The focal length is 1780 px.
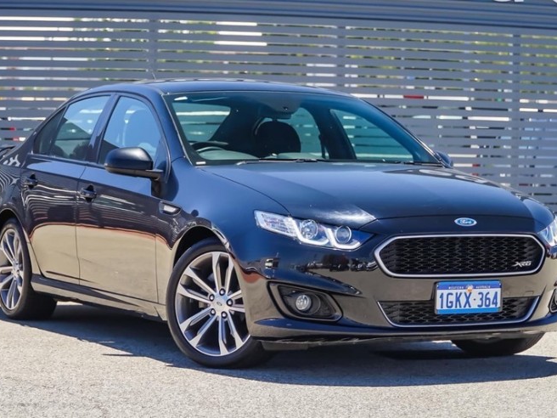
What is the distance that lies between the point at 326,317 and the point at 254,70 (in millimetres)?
11588

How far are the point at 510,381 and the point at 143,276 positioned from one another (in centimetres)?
216

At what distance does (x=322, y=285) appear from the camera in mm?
8294

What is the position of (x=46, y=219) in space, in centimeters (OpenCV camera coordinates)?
(-145, 7, 1111)

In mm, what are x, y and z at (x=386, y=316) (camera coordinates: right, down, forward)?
(511, 507, 8410)

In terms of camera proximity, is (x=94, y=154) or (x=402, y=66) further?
(x=402, y=66)

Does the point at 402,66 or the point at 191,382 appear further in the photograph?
the point at 402,66

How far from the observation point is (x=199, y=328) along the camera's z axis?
902cm

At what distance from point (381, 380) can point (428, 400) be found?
0.75m

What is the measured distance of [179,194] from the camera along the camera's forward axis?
9.25 metres

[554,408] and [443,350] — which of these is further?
[443,350]

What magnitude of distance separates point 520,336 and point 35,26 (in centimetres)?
1147

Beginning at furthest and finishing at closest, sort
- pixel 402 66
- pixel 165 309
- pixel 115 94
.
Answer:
pixel 402 66 → pixel 115 94 → pixel 165 309

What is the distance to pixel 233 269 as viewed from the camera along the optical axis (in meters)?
8.66

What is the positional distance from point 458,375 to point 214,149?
1.92m

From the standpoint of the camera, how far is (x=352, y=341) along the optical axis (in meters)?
8.40

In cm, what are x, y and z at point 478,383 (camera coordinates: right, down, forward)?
(95, 82, 842)

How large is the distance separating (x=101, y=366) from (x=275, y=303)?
3.64 feet

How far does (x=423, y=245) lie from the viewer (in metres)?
8.41

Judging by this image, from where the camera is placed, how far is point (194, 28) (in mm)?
19622

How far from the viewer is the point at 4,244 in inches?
472

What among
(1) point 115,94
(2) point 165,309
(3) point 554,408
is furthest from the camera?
(1) point 115,94

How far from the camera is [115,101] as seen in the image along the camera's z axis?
10.9 meters
